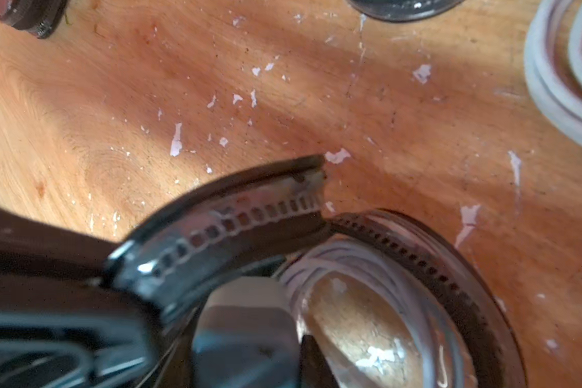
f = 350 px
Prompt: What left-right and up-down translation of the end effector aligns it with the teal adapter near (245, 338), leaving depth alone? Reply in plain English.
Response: Lining the jaws up with the teal adapter near (245, 338) requires a translation of 0.1 centimeters to the left and 1.6 centimeters up.

